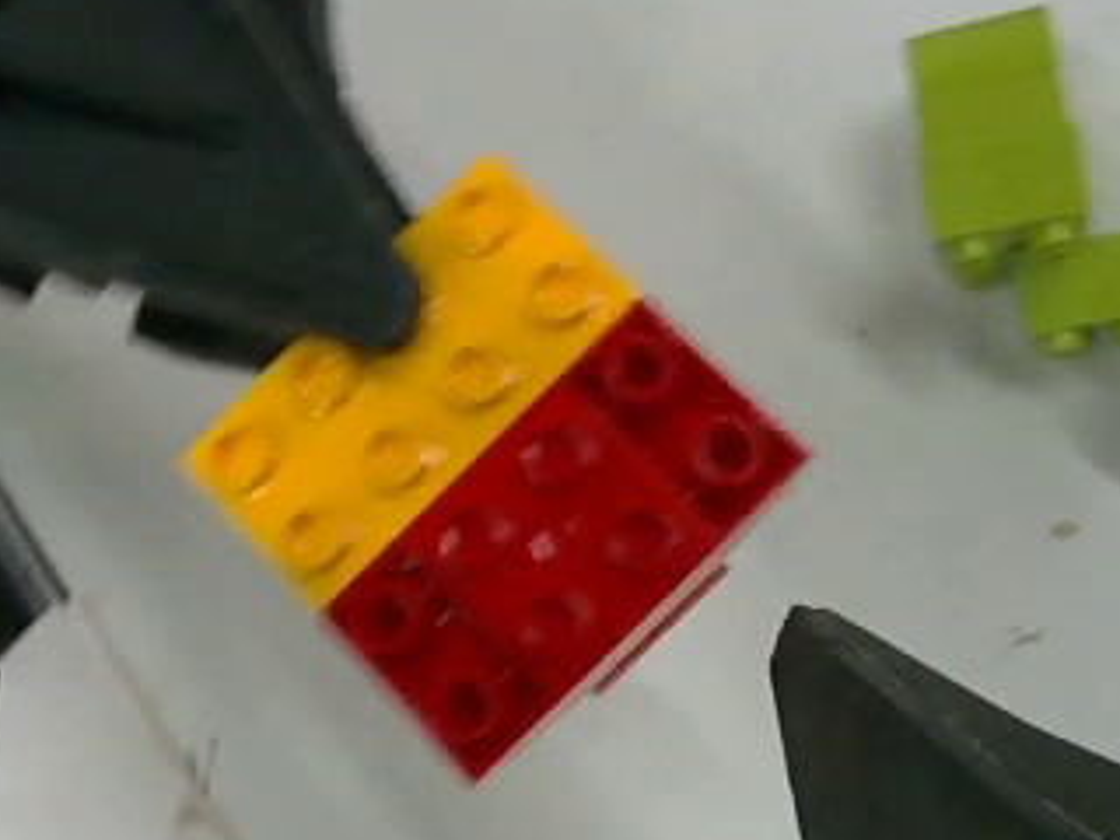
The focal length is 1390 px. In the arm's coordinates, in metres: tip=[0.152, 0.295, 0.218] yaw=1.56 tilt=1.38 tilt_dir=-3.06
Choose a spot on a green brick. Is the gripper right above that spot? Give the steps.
Green brick: at (1107, 285)
Spot straight below the gripper: (537, 758)
Error right in the image ≈ 0.095 m
Error up in the image ≈ 0.122 m
Image right, in the arm's axes = (cos(yaw), sin(yaw)) = (cos(1.56), sin(1.56)) = (0.011, 1.000)
Image up, in the arm's axes = (-sin(yaw), cos(yaw)) = (-1.000, 0.011)
Move = error right * image right + error up * image up = 0.095 * (0.011, 1.000) + 0.122 * (-1.000, 0.011) = (-0.121, 0.096) m
Goal = tip + move = (0.152, 0.295) + (-0.121, 0.096) = (0.031, 0.391) m
Length of the move = sqrt((-0.121)^2 + 0.096^2) = 0.154 m
Lined up (within 0.02 m)? 0.154 >= 0.02, so no
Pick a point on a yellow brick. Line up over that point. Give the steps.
Yellow brick: at (337, 449)
Spot straight below the gripper: (537, 758)
Error right in the image ≈ -0.020 m
Error up in the image ≈ 0.042 m
Image right, in the arm's axes = (cos(yaw), sin(yaw)) = (cos(1.56), sin(1.56)) = (0.011, 1.000)
Image up, in the arm's axes = (-sin(yaw), cos(yaw)) = (-1.000, 0.011)
Move = error right * image right + error up * image up = -0.020 * (0.011, 1.000) + 0.042 * (-1.000, 0.011) = (-0.042, -0.020) m
Goal = tip + move = (0.152, 0.295) + (-0.042, -0.020) = (0.110, 0.275) m
Length of the move = sqrt((-0.042)^2 + (-0.020)^2) = 0.047 m
Lined up to begin with (within 0.02 m)? 0.047 >= 0.02, so no
